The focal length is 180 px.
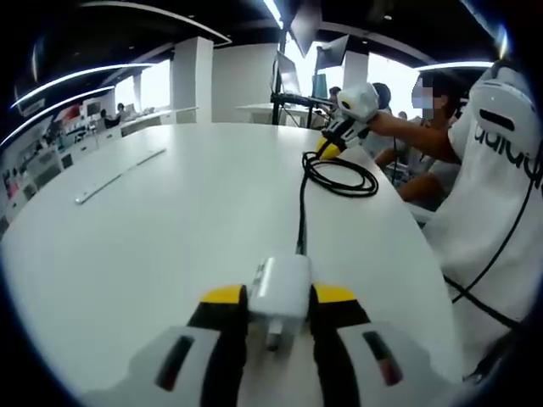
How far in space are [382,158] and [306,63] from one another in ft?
12.550

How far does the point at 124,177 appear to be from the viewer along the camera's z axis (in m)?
0.274

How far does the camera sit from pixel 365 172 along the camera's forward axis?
0.333 m

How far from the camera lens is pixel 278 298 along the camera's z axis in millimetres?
83

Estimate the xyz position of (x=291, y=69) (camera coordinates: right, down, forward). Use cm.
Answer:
(9.3, -76.0, 81.3)

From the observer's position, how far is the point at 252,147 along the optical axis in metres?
0.427

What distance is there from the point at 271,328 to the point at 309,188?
218mm

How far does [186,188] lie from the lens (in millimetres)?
248

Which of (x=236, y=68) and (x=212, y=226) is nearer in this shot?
(x=212, y=226)

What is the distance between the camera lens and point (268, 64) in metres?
3.656

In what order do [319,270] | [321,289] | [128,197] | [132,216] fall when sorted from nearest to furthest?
[321,289] → [319,270] → [132,216] → [128,197]

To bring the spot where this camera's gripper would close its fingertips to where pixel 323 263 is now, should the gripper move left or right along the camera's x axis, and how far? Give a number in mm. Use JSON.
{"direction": "right", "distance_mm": 47}

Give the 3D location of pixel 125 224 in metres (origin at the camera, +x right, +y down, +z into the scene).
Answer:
(-0.192, 0.028, 0.168)

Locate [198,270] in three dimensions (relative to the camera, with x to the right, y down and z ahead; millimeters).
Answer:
(-67, 58, 137)

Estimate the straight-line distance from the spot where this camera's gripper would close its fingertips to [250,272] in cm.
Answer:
2.5

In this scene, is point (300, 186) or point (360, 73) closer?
point (300, 186)

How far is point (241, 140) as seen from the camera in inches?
19.29

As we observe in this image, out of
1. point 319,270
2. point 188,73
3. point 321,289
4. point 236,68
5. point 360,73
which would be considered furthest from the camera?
point 236,68

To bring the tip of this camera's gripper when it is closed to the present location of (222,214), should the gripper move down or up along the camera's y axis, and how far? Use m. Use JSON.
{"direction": "up", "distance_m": 0.037}

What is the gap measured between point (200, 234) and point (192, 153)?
290mm

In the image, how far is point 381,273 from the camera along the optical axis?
140 mm

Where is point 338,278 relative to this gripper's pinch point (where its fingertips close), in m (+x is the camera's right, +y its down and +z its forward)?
(0.058, 0.015, 0.014)

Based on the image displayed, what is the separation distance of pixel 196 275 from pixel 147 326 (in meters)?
0.064

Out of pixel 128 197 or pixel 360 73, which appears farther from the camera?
pixel 360 73

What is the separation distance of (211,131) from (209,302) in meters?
0.654

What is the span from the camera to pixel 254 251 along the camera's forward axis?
0.161 meters

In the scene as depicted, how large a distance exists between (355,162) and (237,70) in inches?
198.76
